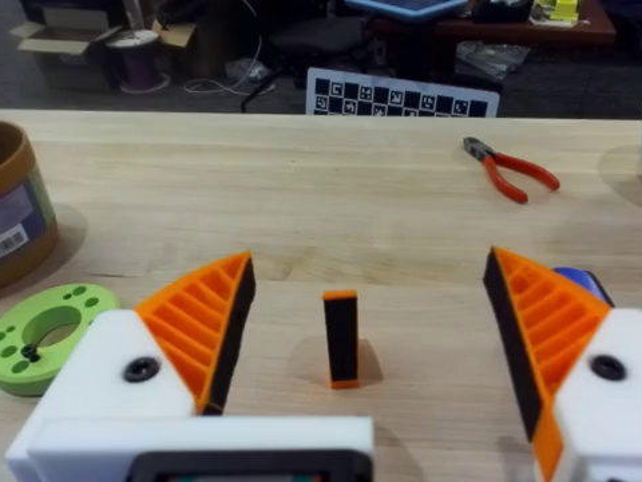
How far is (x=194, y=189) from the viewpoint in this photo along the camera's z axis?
528mm

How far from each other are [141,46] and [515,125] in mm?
3044

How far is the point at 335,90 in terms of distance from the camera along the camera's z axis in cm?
159.9

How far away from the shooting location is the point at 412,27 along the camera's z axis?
1.343 m

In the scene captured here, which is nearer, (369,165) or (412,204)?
(412,204)

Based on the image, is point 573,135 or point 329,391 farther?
point 573,135

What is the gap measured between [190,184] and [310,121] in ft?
0.618

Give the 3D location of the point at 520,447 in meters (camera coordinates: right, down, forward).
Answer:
(0.121, 0.125, 0.288)

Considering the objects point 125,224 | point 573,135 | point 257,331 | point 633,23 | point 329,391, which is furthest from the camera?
point 633,23

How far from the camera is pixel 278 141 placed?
600 mm

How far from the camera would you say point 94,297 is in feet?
1.254

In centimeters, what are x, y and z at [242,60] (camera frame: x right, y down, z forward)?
(-54.9, -127.8, 350.9)

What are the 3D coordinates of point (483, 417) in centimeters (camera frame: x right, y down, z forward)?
(10.3, 11.2, 30.5)

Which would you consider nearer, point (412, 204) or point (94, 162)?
point (412, 204)

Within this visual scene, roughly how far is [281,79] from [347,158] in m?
2.840

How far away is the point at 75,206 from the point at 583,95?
2953 millimetres

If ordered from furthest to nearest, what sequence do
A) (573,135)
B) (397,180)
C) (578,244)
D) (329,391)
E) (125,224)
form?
1. (573,135)
2. (397,180)
3. (125,224)
4. (578,244)
5. (329,391)

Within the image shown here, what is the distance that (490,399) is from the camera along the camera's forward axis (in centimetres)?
31.4

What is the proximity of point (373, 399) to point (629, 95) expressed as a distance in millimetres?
3110

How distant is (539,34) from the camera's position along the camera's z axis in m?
1.286

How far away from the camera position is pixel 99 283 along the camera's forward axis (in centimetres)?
42.4

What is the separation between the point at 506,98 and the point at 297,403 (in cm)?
282.2

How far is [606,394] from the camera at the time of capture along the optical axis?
0.348 feet
